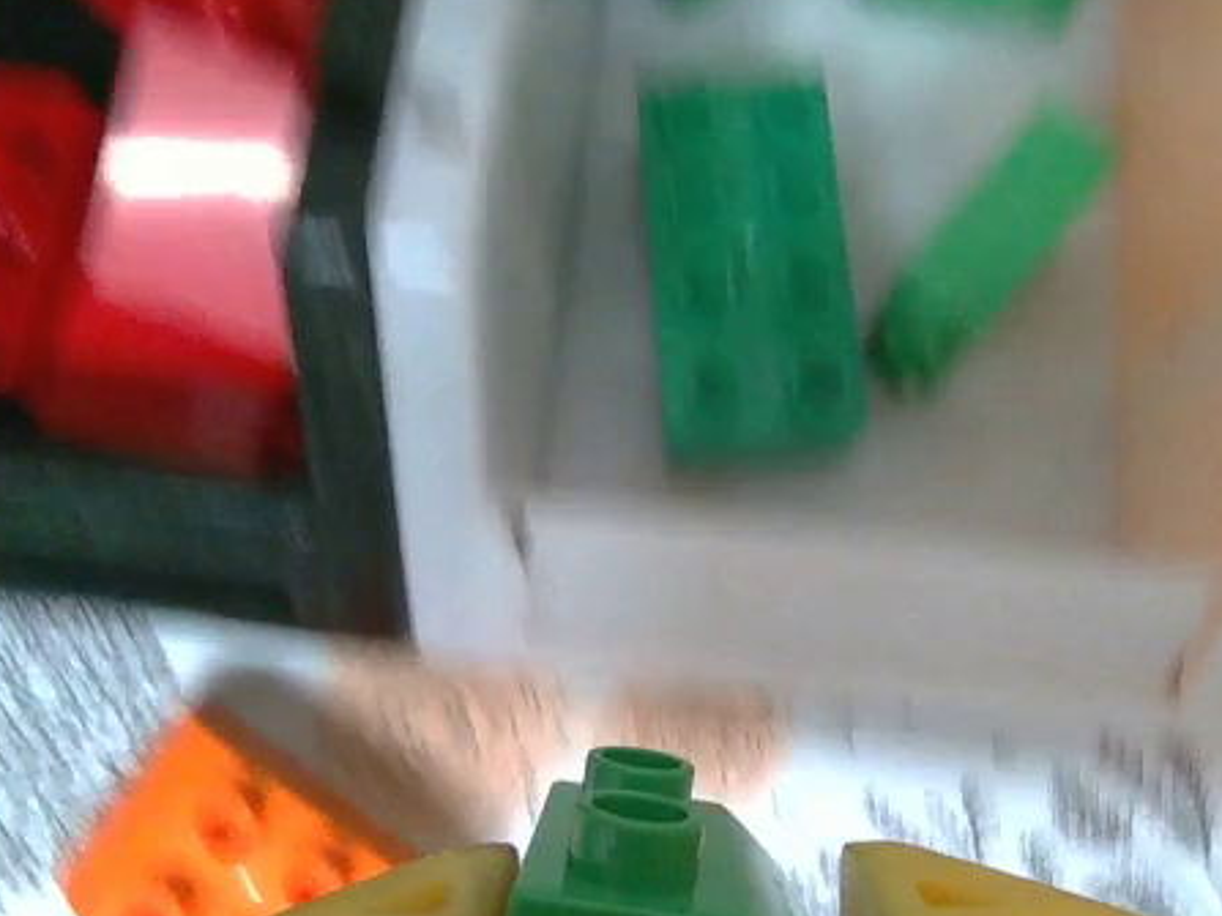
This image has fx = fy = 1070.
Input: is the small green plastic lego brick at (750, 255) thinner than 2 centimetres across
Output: Nope.
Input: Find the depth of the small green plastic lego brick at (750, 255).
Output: Depth: 17.1 centimetres.
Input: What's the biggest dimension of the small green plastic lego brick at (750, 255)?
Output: 6.2 centimetres or so.
